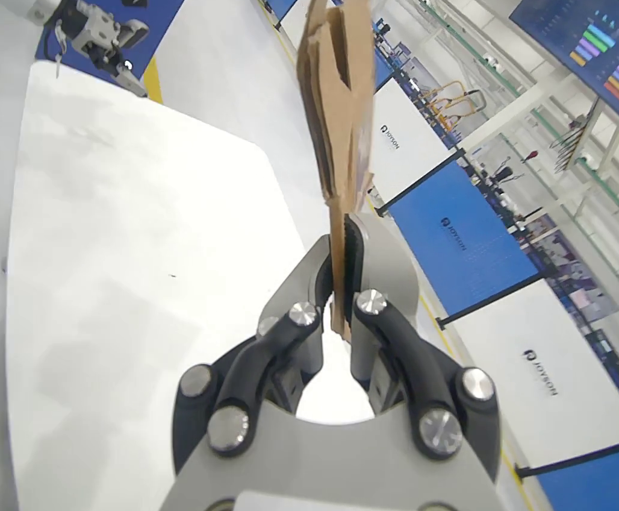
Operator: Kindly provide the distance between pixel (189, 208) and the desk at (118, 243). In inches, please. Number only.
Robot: 7.2
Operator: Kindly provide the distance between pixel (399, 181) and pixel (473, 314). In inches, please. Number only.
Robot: 65.7
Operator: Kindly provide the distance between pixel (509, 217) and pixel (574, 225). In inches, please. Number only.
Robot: 88.3
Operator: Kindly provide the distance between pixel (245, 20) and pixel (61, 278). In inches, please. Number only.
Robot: 213.2
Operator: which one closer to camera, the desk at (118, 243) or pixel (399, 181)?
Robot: desk at (118, 243)
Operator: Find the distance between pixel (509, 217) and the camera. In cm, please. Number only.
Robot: 264.5
